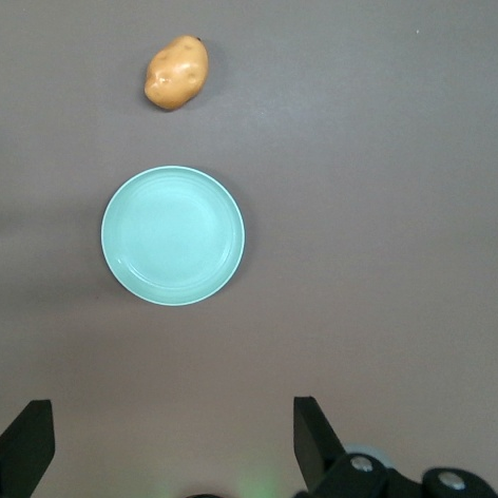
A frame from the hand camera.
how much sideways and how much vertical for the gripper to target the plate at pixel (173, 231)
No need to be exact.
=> Move 3 centimetres to the left and 3 centimetres up to align with the plate at pixel (173, 231).
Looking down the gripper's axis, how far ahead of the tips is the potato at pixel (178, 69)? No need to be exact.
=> I'd say 36 centimetres.
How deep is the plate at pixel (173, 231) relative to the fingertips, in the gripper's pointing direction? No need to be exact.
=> About 43 centimetres along the axis.
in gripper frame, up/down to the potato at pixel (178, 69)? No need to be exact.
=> Nudge it 23 centimetres up.
